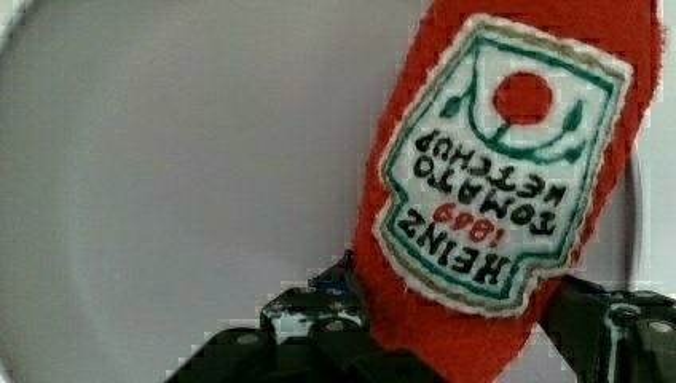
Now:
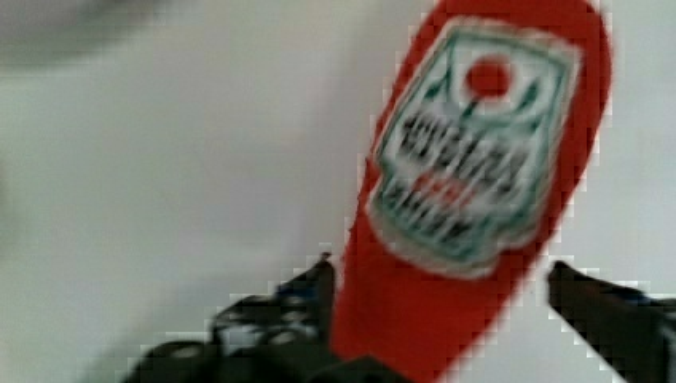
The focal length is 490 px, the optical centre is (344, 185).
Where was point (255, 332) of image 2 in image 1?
on the gripper
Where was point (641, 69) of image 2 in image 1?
out of view
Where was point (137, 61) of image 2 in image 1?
out of view
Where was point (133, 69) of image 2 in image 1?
out of view
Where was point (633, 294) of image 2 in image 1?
on the gripper
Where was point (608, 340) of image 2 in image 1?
on the gripper
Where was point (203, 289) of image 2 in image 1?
out of view
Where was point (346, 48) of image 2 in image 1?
out of view
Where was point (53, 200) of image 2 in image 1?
out of view
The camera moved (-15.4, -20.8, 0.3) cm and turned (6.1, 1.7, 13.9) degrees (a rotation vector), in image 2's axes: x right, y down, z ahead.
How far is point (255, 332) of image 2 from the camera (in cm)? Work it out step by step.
Match in image 1: it moves with the camera, so can't triangulate
Depth by eye ~ 10.6 cm
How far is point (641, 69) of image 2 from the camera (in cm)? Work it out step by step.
Match in image 1: out of view, so can't triangulate
Depth by eye ~ 19.7 cm
